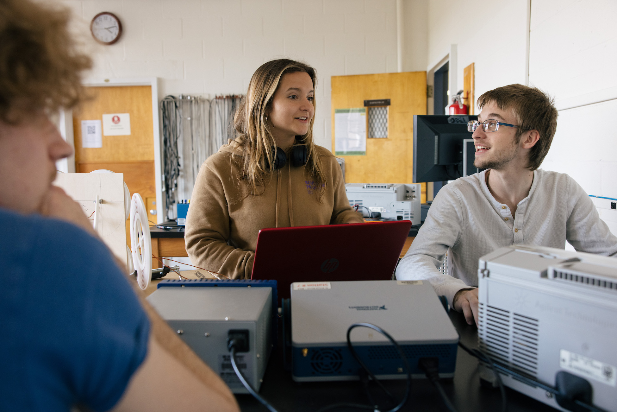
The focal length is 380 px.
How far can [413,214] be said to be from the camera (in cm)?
242

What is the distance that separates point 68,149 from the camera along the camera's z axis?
0.39 m

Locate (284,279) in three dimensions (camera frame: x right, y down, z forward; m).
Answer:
(-0.06, 0.18, 0.95)

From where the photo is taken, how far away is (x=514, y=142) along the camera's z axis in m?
1.44

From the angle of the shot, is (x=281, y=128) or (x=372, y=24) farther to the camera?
(x=372, y=24)

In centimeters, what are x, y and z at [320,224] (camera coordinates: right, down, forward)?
(5, 7, 150)

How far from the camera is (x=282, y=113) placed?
146 centimetres

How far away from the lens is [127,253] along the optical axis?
1.40 meters

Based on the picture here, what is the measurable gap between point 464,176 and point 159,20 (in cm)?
376

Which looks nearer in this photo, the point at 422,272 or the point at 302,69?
the point at 422,272

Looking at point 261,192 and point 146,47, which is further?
point 146,47

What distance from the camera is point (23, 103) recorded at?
1.09ft

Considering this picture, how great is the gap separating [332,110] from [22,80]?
3.78 m

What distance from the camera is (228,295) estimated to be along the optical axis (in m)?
0.75

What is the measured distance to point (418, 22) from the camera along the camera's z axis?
3.96 m

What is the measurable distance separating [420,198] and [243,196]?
1.42m

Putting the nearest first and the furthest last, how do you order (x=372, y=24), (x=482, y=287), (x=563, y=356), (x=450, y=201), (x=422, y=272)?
1. (x=563, y=356)
2. (x=482, y=287)
3. (x=422, y=272)
4. (x=450, y=201)
5. (x=372, y=24)

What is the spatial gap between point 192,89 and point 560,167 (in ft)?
11.8

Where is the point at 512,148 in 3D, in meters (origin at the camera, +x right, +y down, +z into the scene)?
(0.77, -0.22, 1.44)

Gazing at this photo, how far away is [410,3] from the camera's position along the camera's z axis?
3.93 metres

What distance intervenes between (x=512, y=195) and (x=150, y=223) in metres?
3.41

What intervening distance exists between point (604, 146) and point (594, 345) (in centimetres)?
117

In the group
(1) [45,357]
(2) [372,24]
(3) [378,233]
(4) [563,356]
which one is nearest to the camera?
(1) [45,357]
